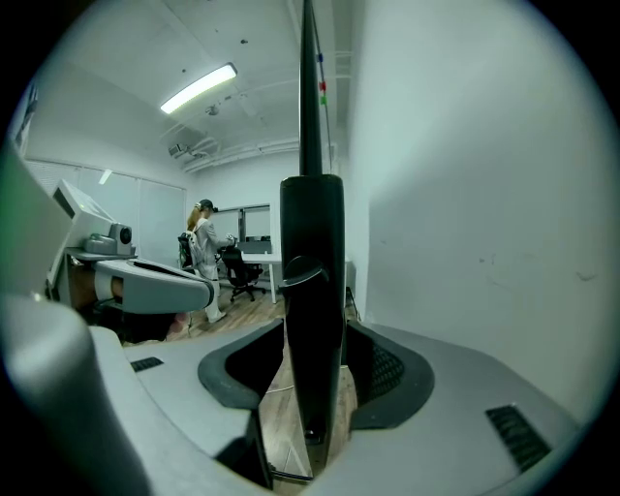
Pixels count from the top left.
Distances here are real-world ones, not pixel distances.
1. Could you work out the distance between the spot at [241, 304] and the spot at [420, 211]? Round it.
Taking depth into account, the spot at [241, 304] and the spot at [420, 211] are 256 cm apart.
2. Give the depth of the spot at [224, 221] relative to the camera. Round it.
The distance from the camera to the spot at [224, 221] is 310 cm.
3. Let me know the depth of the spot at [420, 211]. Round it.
In this image, the depth of the spot at [420, 211] is roughly 50 cm.
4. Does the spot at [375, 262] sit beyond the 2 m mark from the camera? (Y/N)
N
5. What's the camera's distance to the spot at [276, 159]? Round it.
Relative to the camera, the spot at [276, 159] sits at a depth of 274 cm.
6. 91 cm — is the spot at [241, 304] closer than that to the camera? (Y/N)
N
